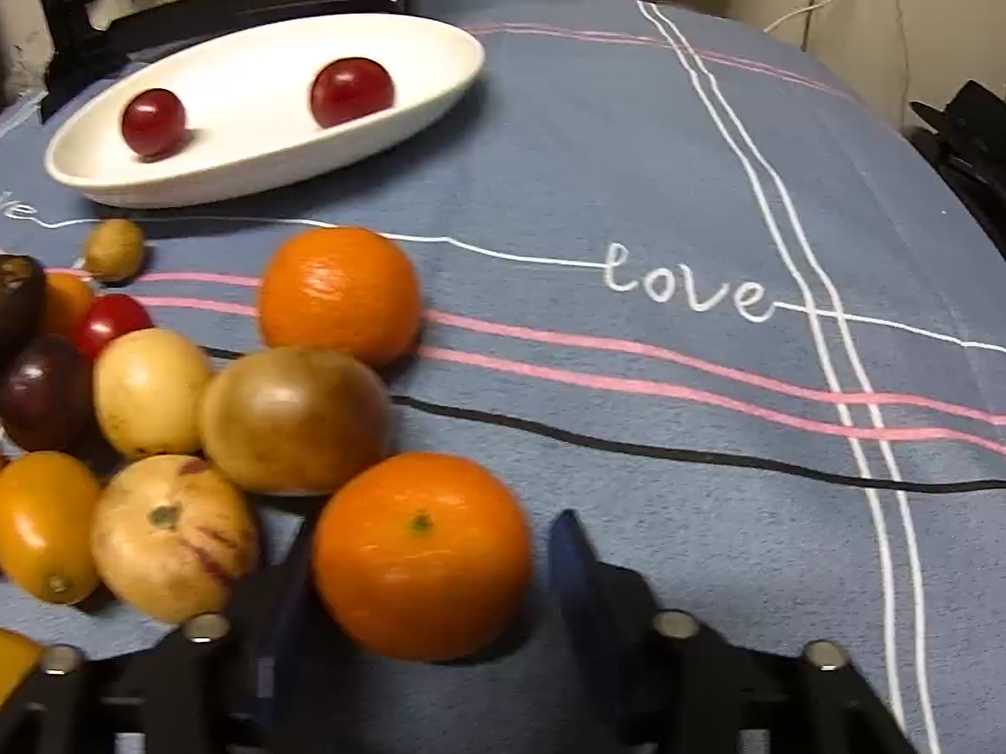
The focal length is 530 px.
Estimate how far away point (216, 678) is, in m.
0.067
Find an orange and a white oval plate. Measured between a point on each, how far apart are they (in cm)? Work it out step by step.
Orange: at (424, 549), depth: about 9.1 cm
White oval plate: at (242, 86), depth: about 30.0 cm
Offset across the image: about 27.1 cm
Depth offset = 30.0 - 9.1 = 20.9 cm
Straight-line distance = sqrt(offset across the image^2 + depth offset^2) = sqrt(27.1^2 + 20.9^2) = 34.2 cm
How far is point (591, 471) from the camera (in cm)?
13.2
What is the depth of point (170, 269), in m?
0.190
